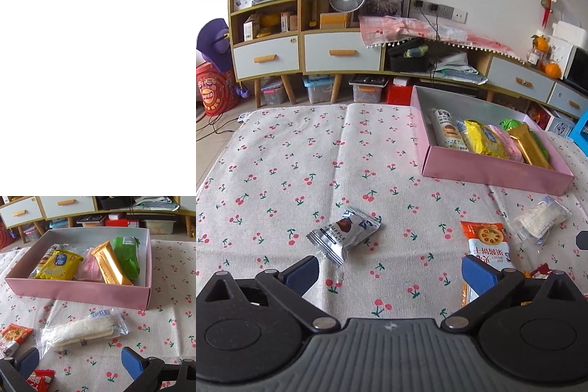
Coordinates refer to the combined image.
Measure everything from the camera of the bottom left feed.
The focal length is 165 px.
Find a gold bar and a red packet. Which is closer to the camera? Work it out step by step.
Gold bar: pixel (110, 266), depth ≈ 24.4 cm
Red packet: pixel (40, 381), depth ≈ 17.2 cm
Compare the depths: 17.2 < 24.4
Closer to the camera: red packet
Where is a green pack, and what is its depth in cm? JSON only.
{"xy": [126, 257], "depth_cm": 24.7}
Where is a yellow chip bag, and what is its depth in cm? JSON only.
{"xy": [59, 266], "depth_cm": 26.7}
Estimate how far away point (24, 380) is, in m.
0.07
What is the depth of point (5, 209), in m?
1.00
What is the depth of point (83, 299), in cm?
25.3
